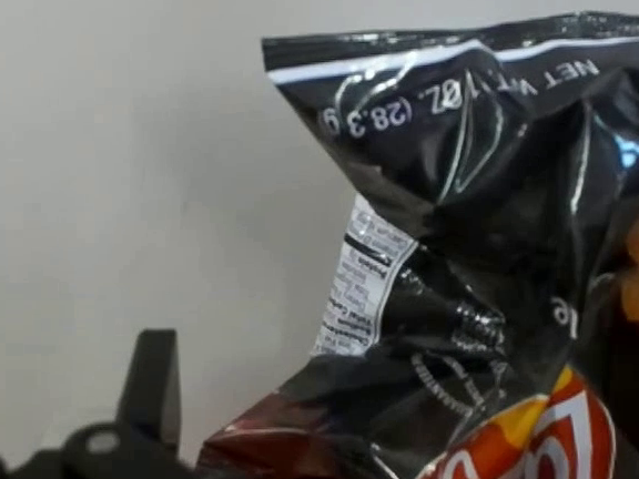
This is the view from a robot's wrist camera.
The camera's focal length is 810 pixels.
### How far is point (355,256) located from point (352,169)? Answer in centimetres.
The distance is about 5.3 centimetres.

### What distance is there between point (32,256) and the black pack at pixel (504,297)? Answer in centimetres.
That's roughly 13.3 centimetres.

### At what distance from the camera does point (12,62) appear? Answer in centimetres.
Around 21.2 centimetres.

